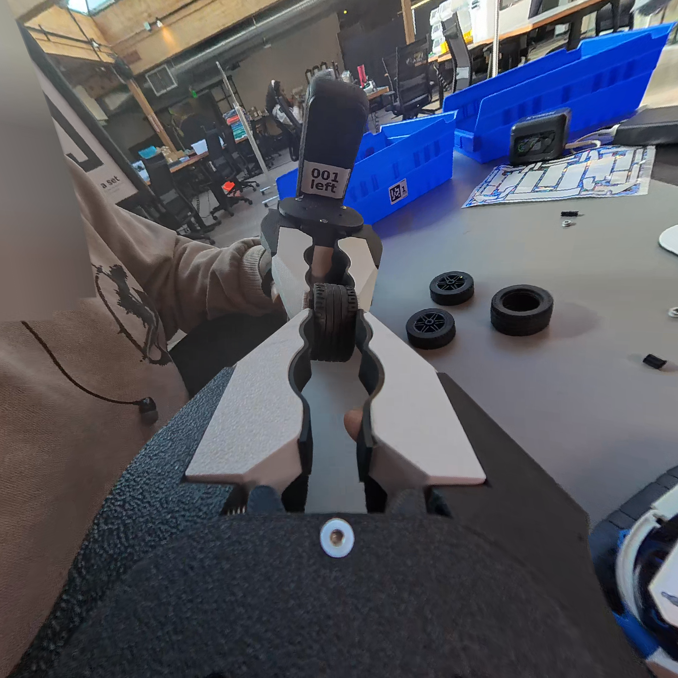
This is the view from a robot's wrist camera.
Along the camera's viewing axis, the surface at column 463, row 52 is 2.577 m out.
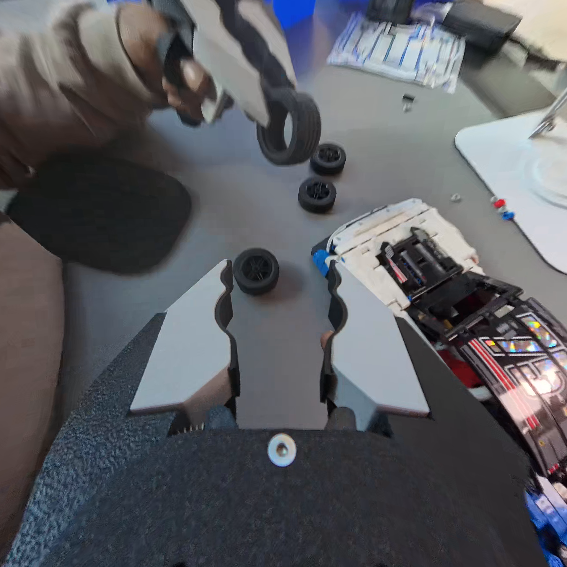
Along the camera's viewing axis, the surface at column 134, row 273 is 0.244 m out.
